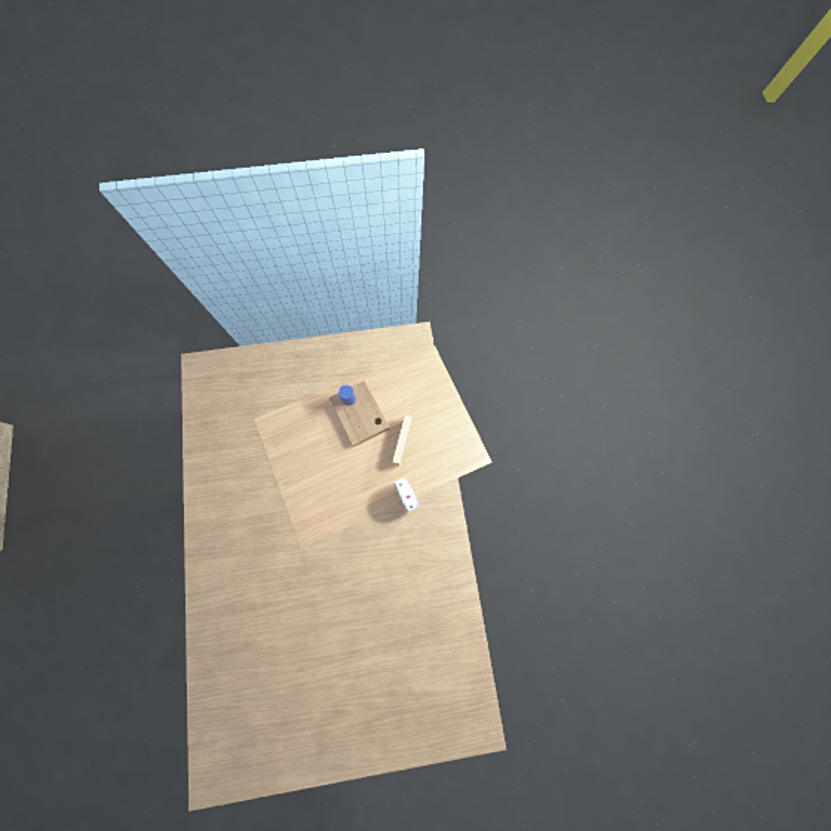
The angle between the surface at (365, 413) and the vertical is 89 degrees.
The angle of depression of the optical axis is 75 degrees.
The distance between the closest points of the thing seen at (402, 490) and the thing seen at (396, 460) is 3.7 cm.
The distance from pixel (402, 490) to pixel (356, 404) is 27.6 cm.
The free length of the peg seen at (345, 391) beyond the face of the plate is 6.6 cm.
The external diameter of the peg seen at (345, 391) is 3.8 cm.
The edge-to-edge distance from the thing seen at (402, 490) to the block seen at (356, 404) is 14.0 cm.
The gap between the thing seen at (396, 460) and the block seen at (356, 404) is 3.4 cm.
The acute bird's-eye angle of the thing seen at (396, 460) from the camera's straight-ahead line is 9 degrees.
